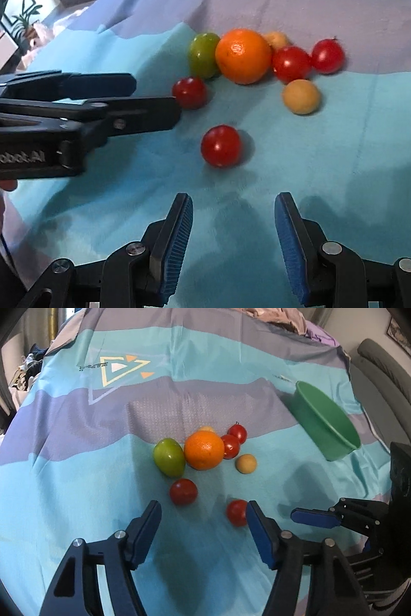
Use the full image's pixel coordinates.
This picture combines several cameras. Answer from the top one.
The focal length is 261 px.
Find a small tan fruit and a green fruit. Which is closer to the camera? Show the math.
Small tan fruit: pixel (301, 96), depth ≈ 17.4 cm
Green fruit: pixel (204, 53), depth ≈ 21.2 cm
Depths: 17.4 < 21.2
Closer to the camera: small tan fruit
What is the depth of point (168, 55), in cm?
22.5
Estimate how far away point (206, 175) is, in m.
0.171
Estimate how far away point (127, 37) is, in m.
0.301
